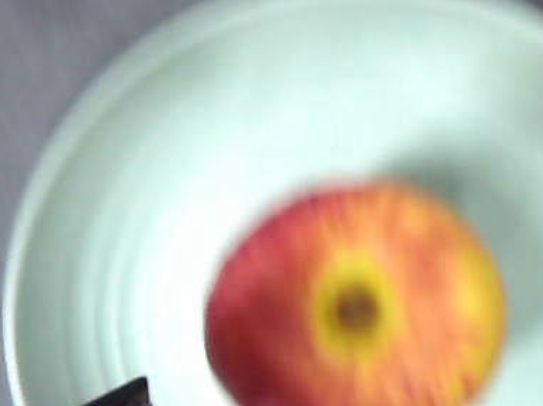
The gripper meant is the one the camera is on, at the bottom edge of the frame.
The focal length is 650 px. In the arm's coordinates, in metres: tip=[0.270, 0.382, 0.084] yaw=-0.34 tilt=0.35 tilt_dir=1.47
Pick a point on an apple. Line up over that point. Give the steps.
Apple: at (354, 314)
Going straight down, the gripper lands at: (365, 391)
Error right in the image ≈ -0.003 m
Error up in the image ≈ 0.017 m
Image right, in the arm's axes = (cos(yaw), sin(yaw)) = (cos(-0.34), sin(-0.34)) = (0.943, -0.333)
Image up, in the arm's axes = (-sin(yaw), cos(yaw)) = (0.333, 0.943)
Move = error right × image right + error up × image up = -0.003 × (0.943, -0.333) + 0.017 × (0.333, 0.943) = (0.003, 0.017) m
Goal = tip + move = (0.270, 0.382) + (0.003, 0.017) = (0.273, 0.399) m
Length of the move = √(0.003² + 0.017²) = 0.017 m
Lined up before moving (within 0.02 m)? 0.017 < 0.02, so yes
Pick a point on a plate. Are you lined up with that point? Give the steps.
Plate: at (151, 142)
Going straight down, the gripper lands at: (365, 391)
Error right in the image ≈ -0.070 m
Error up in the image ≈ 0.062 m
Image right, in the arm's axes = (cos(yaw), sin(yaw)) = (cos(-0.34), sin(-0.34)) = (0.943, -0.333)
Image up, in the arm's axes = (-sin(yaw), cos(yaw)) = (0.333, 0.943)
Move = error right × image right + error up × image up = -0.070 × (0.943, -0.333) + 0.062 × (0.333, 0.943) = (-0.045, 0.082) m
Goal = tip + move = (0.270, 0.382) + (-0.045, 0.082) = (0.225, 0.464) m
Length of the move = √((-0.045)² + 0.082²) = 0.094 m
Lined up (within 0.02 m)? 0.094 ≥ 0.02, so no
